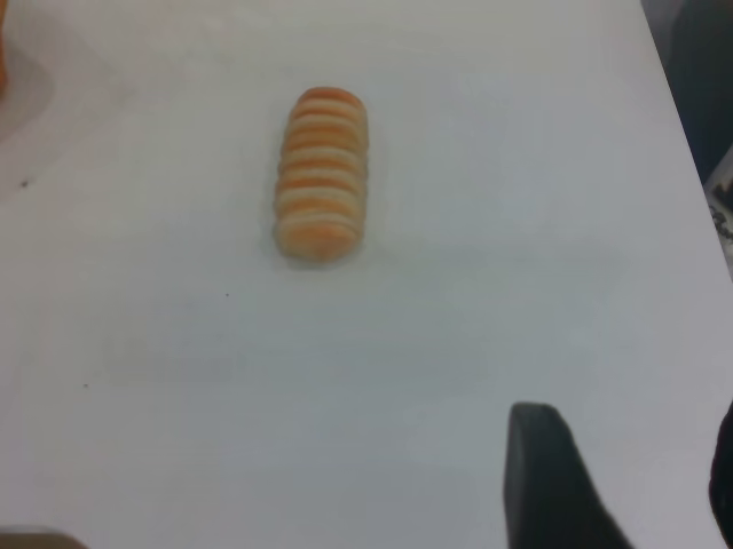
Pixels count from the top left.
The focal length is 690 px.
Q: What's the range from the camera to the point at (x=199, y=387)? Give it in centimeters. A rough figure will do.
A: 44 cm.
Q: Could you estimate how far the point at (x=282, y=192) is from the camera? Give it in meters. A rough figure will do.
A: 0.48 m.
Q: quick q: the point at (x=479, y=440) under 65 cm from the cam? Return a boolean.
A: True
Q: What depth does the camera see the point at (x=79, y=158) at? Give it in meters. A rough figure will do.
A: 0.53 m.
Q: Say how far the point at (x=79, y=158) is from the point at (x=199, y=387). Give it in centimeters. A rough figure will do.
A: 21 cm.
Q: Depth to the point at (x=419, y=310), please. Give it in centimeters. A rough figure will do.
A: 47 cm.
